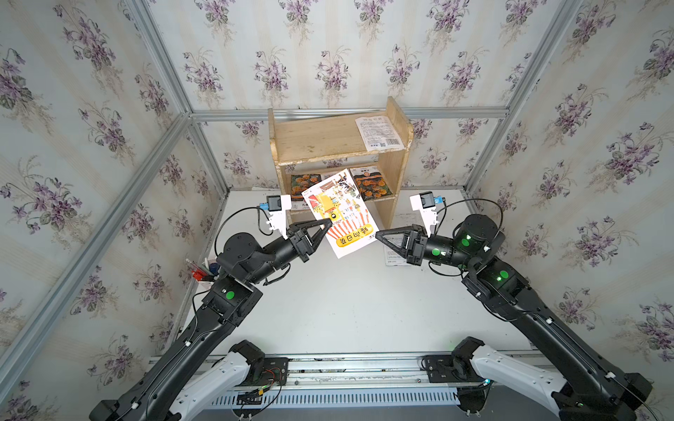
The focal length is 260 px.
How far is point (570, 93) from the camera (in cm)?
76.0
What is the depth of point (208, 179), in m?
1.140
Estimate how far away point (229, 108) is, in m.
0.962
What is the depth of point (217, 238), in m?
0.424
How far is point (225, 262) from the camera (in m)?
0.434
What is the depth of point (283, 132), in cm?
79.4
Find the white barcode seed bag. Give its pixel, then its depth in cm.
(376, 132), 78.2 cm
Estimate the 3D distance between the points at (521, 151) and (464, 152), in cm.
21.8
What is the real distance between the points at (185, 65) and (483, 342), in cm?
121.1
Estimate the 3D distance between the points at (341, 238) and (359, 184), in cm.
40.6
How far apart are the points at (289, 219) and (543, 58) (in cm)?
96.6
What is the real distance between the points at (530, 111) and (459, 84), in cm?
26.6
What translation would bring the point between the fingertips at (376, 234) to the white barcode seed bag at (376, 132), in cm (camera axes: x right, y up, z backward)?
2.9, 29.4, -21.3
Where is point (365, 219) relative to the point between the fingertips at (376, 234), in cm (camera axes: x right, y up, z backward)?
-2.5, 3.4, 0.4
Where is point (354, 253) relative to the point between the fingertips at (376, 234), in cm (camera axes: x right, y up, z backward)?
-4.9, -4.4, -0.9
